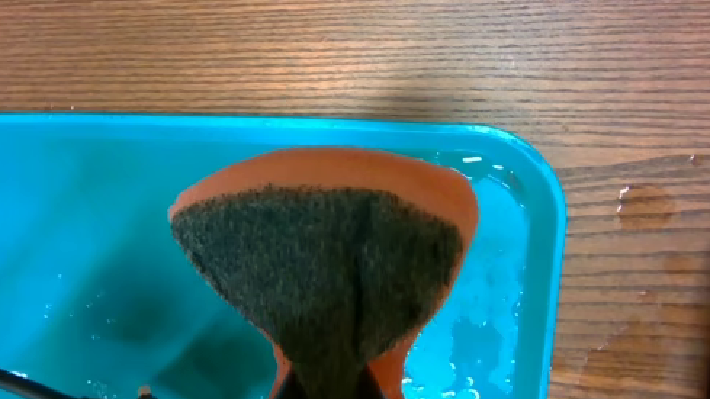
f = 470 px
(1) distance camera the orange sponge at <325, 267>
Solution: ~7.8 centimeters
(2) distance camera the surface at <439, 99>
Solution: ~24.9 centimeters
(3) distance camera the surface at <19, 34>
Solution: ~28.1 centimeters
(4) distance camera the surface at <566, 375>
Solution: ~25.9 centimeters
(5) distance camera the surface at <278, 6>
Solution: ~25.6 centimeters
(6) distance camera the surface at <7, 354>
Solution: ~31.4 centimeters
